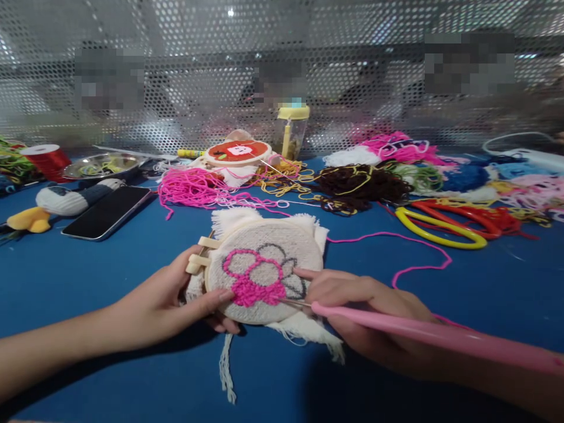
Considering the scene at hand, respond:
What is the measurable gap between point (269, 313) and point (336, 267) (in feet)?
0.371

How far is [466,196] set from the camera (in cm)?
42.5

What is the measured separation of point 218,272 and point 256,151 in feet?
1.215

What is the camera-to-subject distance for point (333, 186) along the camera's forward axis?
0.393 metres

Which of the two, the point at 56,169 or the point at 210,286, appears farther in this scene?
the point at 56,169

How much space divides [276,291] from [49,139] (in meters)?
0.876

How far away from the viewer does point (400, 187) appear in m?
0.374

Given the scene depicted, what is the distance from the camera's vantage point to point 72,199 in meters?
0.248

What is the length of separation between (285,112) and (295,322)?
0.475 meters

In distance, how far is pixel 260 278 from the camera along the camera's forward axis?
0.175m

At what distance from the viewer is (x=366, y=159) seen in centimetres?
48.7

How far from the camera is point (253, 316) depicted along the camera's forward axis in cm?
16.7

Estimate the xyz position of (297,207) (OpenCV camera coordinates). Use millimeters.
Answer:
(24, -10, 357)

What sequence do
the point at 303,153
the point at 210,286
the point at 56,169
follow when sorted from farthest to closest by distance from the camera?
the point at 303,153 → the point at 56,169 → the point at 210,286

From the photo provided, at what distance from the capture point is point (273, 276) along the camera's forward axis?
0.604 feet

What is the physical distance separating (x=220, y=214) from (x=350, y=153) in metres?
0.438

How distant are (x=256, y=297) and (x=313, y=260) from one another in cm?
7.6

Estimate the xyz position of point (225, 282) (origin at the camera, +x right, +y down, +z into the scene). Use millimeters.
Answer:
(-48, 79, 155)

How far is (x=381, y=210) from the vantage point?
37.3 centimetres

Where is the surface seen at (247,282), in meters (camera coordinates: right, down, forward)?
(-0.031, 0.083, 0.166)

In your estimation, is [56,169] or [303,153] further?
[303,153]

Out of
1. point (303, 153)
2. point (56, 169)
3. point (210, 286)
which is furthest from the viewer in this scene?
point (303, 153)
